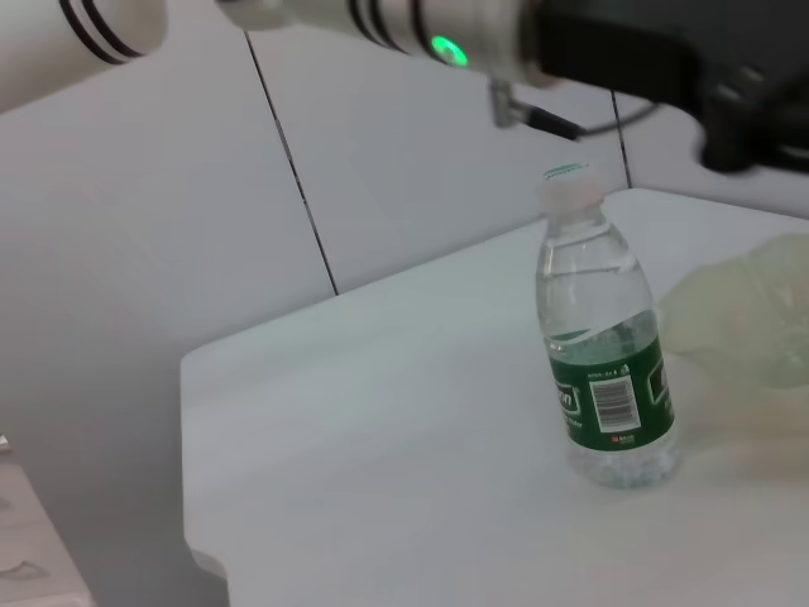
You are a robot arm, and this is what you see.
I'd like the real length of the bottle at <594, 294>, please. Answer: 180 millimetres.
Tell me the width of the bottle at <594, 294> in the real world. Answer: 57 millimetres.
